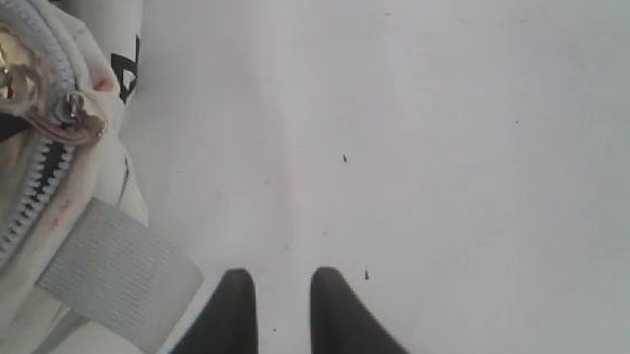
| width (the grey strap at (x=113, y=272)) | 0.036 metres |
| the grey strap at (x=113, y=272) long side | 0.053 metres |
| distance between the bag at (x=31, y=241) and the grey strap at (x=113, y=272) | 0.030 metres |
